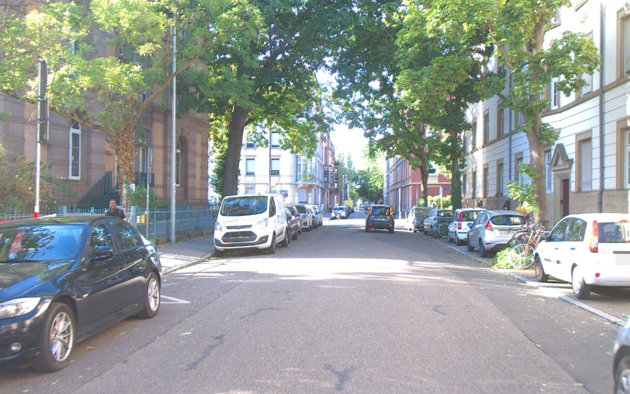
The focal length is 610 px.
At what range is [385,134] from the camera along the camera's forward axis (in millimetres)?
47946

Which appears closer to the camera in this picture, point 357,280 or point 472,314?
point 472,314

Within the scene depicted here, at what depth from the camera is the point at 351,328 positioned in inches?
295

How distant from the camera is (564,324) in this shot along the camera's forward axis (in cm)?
817

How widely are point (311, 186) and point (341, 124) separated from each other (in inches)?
980

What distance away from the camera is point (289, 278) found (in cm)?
1281

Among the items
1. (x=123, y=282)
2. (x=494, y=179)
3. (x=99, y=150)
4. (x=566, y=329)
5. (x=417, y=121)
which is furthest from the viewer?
(x=417, y=121)

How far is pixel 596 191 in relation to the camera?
19.7 m

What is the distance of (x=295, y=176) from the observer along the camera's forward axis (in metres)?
75.3

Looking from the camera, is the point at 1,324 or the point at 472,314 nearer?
the point at 1,324

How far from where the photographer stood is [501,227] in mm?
19158

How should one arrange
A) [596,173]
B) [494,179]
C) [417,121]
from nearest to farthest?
[596,173] → [494,179] → [417,121]

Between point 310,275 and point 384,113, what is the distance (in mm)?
30613

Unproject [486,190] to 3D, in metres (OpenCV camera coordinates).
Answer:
(10.69, -0.38, 37.68)

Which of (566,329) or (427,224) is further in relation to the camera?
(427,224)

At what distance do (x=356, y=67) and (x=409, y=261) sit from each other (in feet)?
46.1

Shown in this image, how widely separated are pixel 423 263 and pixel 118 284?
1060 cm

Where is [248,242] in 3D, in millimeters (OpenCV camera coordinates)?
(-2119, 1382, 19635)

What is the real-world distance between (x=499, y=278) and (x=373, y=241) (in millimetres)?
11723

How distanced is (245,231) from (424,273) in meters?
7.42

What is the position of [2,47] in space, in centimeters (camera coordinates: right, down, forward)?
(-613, -281, 1219)

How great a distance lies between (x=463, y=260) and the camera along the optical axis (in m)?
18.1

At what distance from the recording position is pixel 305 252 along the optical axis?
65.8ft
